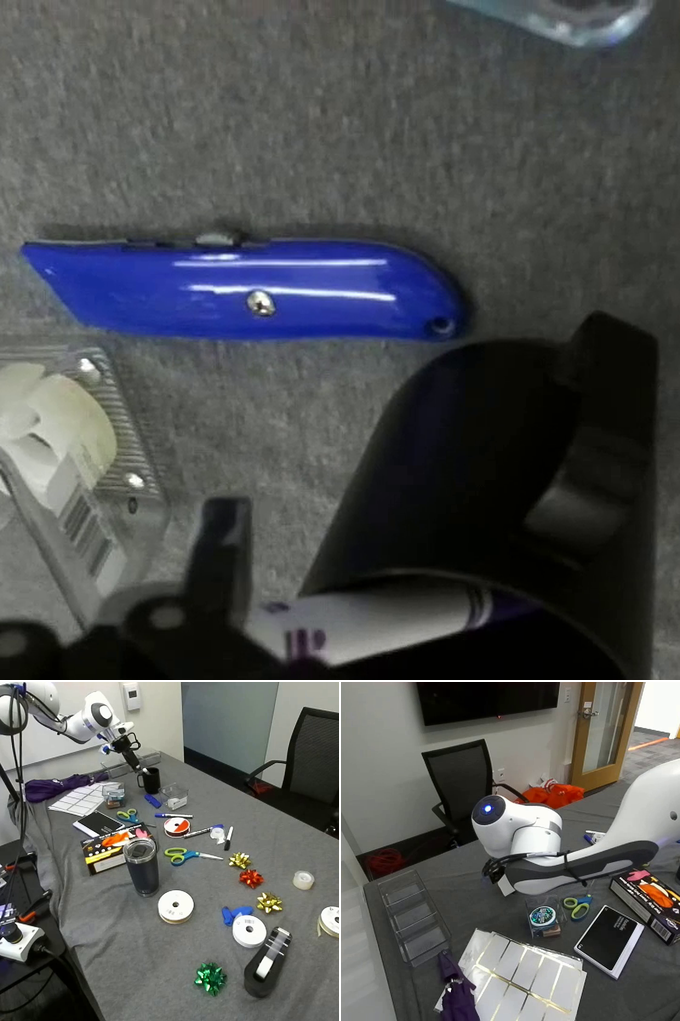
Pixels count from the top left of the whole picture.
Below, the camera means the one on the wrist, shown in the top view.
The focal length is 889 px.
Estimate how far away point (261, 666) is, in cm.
10.1
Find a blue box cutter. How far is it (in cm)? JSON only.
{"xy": [246, 288], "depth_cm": 26.0}
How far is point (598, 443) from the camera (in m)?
0.177
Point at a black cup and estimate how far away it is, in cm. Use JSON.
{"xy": [452, 473], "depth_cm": 20.6}
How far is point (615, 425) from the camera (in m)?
0.180
